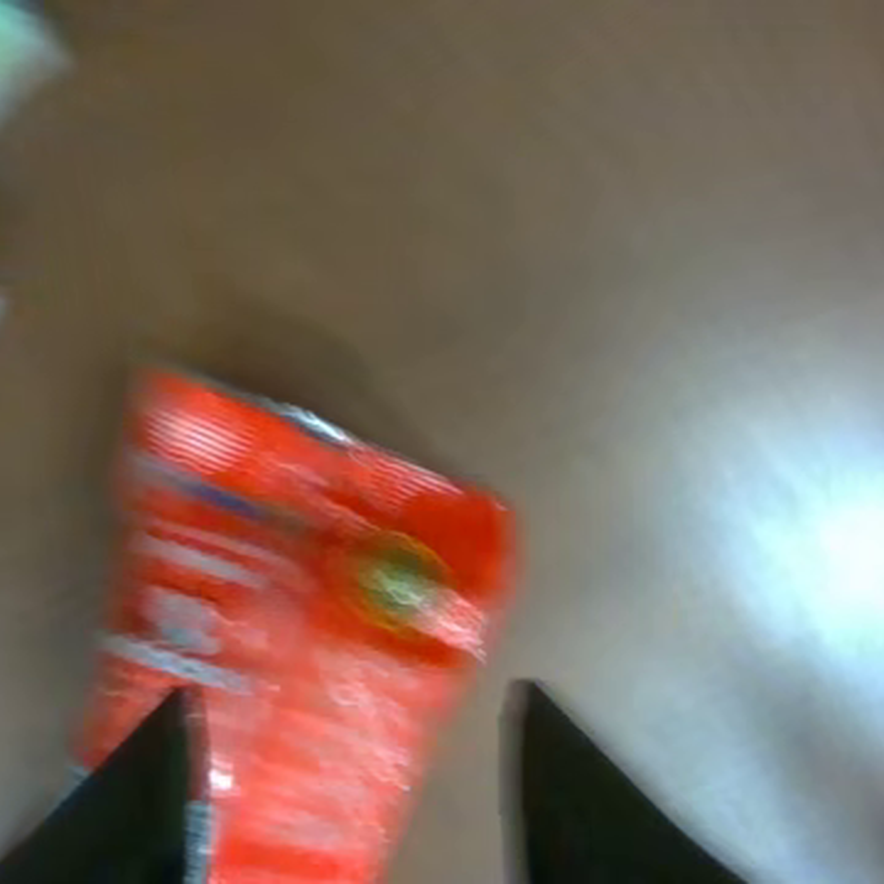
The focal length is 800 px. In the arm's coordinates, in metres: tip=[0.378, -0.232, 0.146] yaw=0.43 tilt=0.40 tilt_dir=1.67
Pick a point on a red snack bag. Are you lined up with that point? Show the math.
Red snack bag: at (317, 561)
Going straight down, the gripper lands at: (293, 532)
Error right in the picture: about 0.007 m
Error up in the picture: about -0.007 m
Picture right, in the arm's axes = (cos(yaw), sin(yaw)) = (cos(0.43), sin(0.43)) = (0.909, 0.417)
Picture up, in the arm's axes = (-sin(yaw), cos(yaw)) = (-0.417, 0.909)
Move = error right * picture right + error up * picture up = 0.007 * (0.909, 0.417) + (-0.007) * (-0.417, 0.909) = (0.009, -0.003) m
Target = tip + move = (0.378, -0.232) + (0.009, -0.003) = (0.387, -0.235) m
Distance to move = sqrt(0.009^2 + (-0.003)^2) = 0.009 m
Lined up (within 0.02 m)? 0.009 < 0.02, so yes
